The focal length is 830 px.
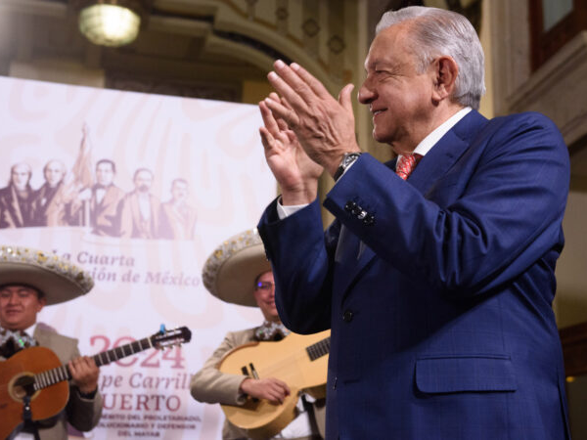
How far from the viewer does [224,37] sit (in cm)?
926

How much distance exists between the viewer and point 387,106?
164cm

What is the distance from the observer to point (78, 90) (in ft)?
12.8

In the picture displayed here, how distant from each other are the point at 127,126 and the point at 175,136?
225 millimetres

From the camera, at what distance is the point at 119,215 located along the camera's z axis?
147 inches

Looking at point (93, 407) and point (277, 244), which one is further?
point (93, 407)

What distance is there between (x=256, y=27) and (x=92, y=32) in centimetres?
203

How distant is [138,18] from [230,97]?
348 centimetres

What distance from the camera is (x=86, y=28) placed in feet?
24.7

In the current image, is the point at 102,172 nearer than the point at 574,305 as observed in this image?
Yes

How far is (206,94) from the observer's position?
11.1 metres

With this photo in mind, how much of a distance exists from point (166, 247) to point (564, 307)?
4.26 m

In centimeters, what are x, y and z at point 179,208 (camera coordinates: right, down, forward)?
(-52, -5, 382)

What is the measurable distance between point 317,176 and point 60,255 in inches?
91.9

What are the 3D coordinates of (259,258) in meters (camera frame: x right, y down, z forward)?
(-0.15, 0.18, 3.80)

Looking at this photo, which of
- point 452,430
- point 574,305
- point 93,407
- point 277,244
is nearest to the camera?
point 452,430

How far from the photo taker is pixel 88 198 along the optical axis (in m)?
3.73

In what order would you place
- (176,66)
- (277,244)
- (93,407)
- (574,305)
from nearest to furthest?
(277,244), (93,407), (574,305), (176,66)

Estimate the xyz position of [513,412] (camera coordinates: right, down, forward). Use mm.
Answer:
(337, 295, 1261)

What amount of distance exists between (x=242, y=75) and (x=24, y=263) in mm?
7746

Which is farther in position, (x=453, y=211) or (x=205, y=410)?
(x=205, y=410)

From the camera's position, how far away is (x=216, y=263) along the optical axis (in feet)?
12.1

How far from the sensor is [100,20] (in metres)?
7.45
